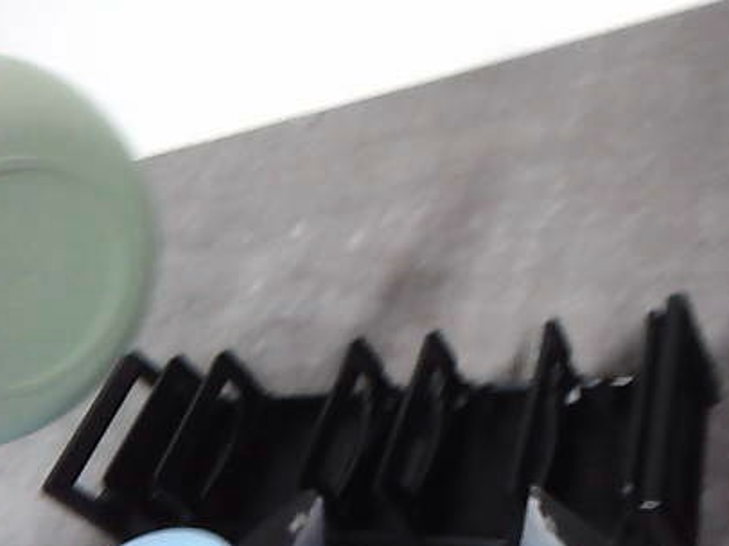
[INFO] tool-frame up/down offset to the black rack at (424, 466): Down by 5.9 inches.
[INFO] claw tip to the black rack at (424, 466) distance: 12.7 inches.
